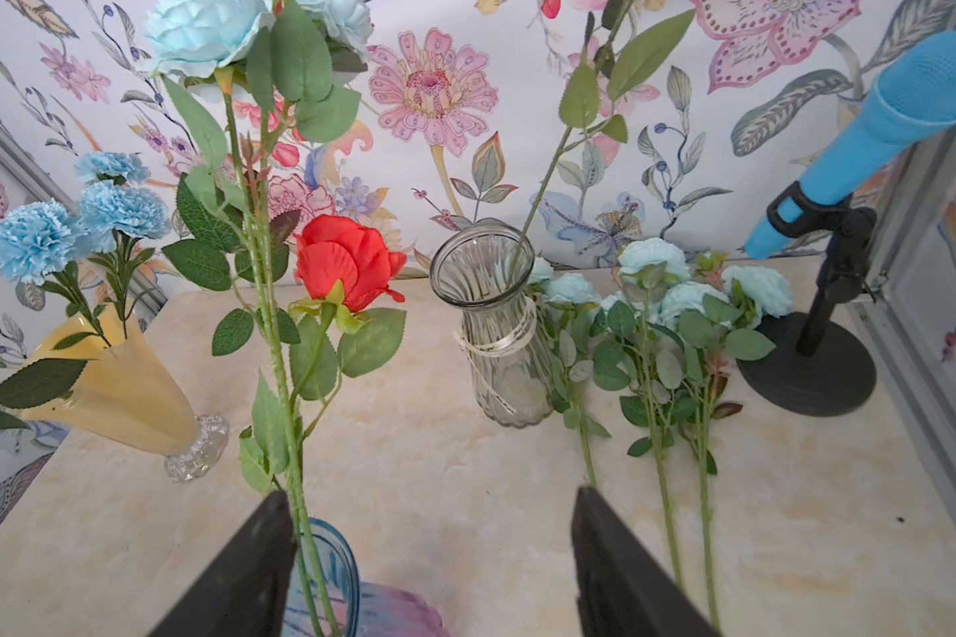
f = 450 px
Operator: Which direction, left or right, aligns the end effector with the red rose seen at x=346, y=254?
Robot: left
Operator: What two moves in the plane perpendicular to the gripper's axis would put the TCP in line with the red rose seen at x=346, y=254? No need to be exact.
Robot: 6cm left, 4cm down
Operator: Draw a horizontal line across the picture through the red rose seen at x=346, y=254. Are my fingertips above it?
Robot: no
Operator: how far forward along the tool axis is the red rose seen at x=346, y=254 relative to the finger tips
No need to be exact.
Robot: 20cm
